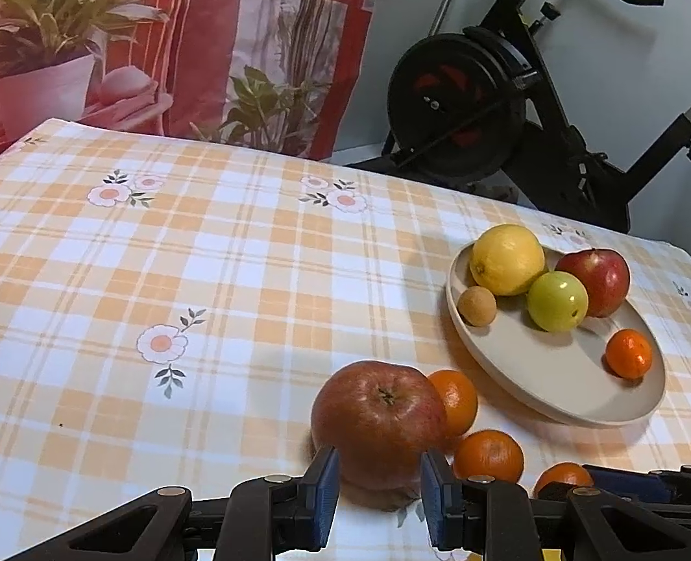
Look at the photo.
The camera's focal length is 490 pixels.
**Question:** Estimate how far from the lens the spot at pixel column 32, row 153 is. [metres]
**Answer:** About 0.408 meters

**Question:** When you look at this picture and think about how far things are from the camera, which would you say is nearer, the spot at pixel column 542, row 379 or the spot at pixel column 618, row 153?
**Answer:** The spot at pixel column 542, row 379

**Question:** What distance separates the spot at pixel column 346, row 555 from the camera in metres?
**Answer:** About 0.200 meters

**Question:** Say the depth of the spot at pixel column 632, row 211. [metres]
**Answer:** About 1.337 meters

